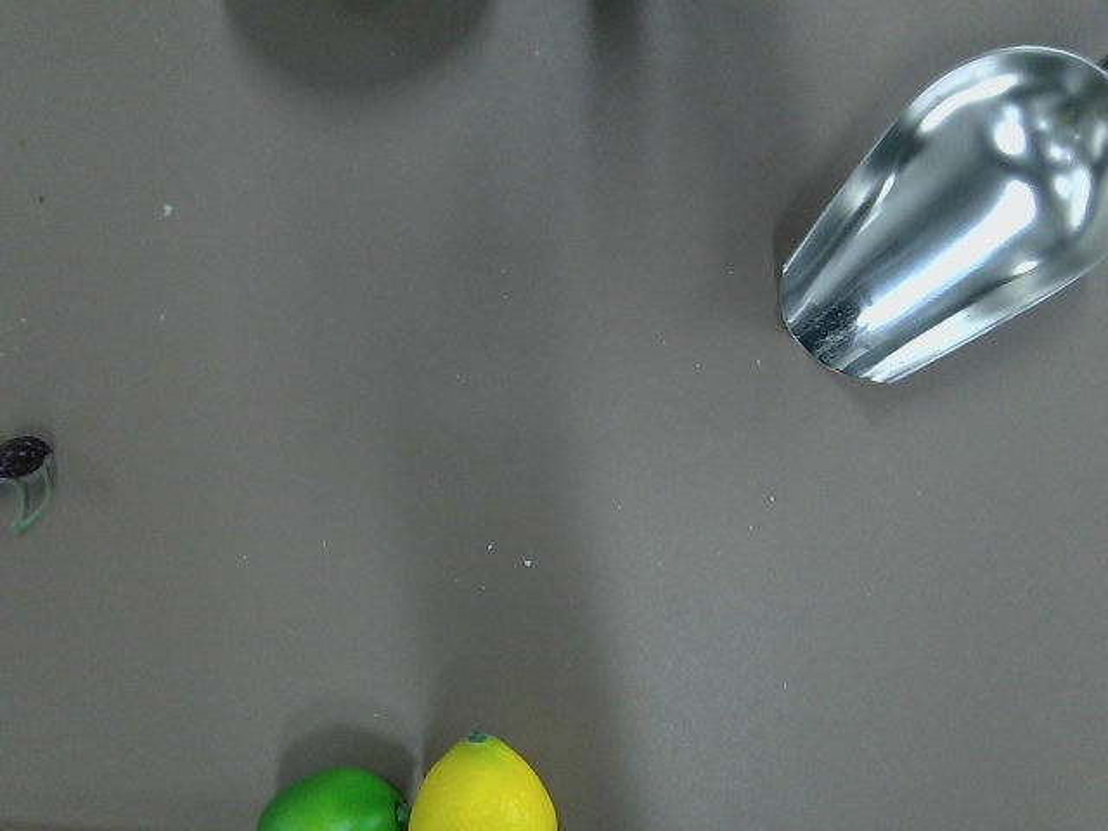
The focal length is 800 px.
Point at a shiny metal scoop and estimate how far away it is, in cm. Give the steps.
Pixel: (972, 215)
Endpoints: (897, 122), (1018, 312)
Apparent size = sqrt((1018 - 897)**2 + (312 - 122)**2) = 225 px
True size ~ 9.3 cm
Distance from the camera = focal length * true size / apparent size = 800 * 9.3 / 225 = 33.1 cm
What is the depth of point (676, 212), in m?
0.37
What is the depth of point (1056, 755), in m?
0.36
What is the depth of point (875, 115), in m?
0.35
